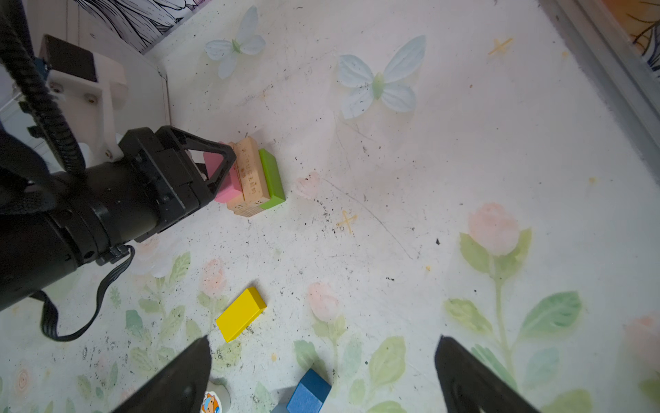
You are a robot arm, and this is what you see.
The physical length of the yellow block at pixel (248, 306) comes to roughly 6.3 centimeters.
The real width of the yellow block at pixel (248, 306) is roughly 3.3 centimeters.
Between the dark blue block at pixel (312, 389) and the yellow block at pixel (248, 306), the one that lies farther from the camera is the yellow block.
In camera coordinates, the pink block at pixel (230, 191) has a depth of 25.4 centimeters.
